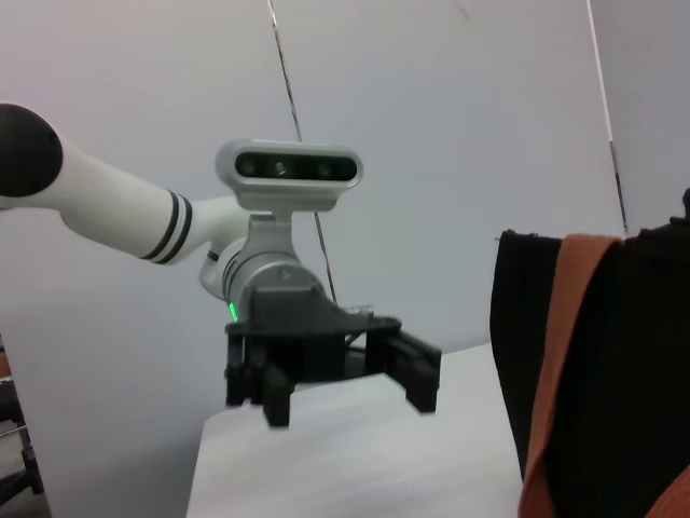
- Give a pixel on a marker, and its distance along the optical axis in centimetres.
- I don't see any marker in this image.
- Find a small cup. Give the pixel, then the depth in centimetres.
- This photo doesn't show any small cup.
